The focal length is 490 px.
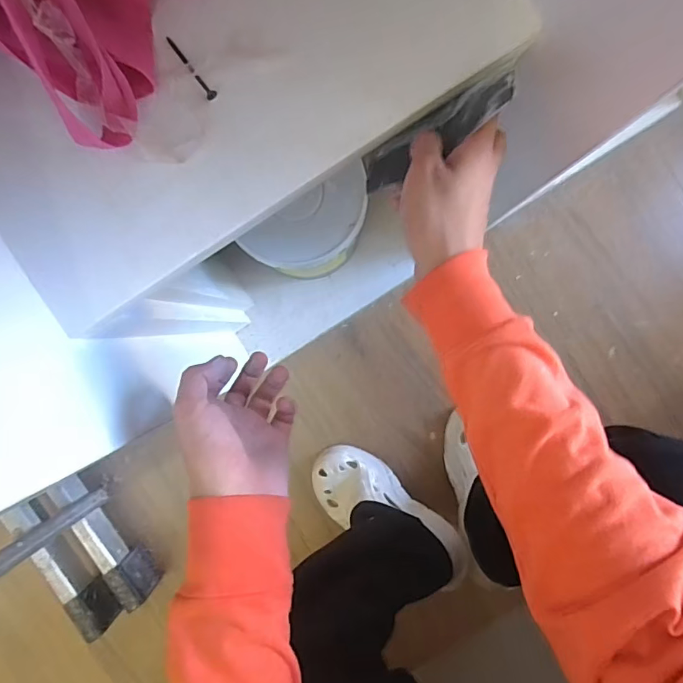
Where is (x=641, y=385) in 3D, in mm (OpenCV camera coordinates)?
(484, 71, 790)

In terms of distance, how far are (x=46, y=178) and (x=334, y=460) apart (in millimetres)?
552

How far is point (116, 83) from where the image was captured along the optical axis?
288 mm

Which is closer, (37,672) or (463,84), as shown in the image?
(463,84)

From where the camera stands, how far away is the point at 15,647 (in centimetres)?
81.1

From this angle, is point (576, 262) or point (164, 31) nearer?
point (164, 31)

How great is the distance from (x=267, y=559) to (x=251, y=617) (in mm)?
29

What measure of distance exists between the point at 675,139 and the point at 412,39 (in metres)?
0.63

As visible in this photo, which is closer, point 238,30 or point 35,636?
point 238,30

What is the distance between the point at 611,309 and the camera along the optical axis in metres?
0.78

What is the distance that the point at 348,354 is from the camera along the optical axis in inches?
31.17

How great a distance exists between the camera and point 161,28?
31.2 centimetres

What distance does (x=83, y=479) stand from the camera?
77.7 centimetres

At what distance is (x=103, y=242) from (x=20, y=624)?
82.3cm

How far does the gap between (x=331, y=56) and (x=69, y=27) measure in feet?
0.51

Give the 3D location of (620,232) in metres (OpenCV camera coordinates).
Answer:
(0.439, -0.172, 0.769)

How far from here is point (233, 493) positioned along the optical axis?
0.28 meters

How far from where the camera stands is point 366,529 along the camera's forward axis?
596 mm

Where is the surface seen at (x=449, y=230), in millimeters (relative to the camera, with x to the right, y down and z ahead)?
(63, -64, 283)

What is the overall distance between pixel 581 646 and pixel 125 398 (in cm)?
31.6

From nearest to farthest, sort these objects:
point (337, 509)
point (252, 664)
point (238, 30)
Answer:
point (252, 664), point (238, 30), point (337, 509)

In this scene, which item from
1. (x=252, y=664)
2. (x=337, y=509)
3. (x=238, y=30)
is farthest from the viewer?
(x=337, y=509)

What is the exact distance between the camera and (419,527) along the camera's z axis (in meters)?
0.67
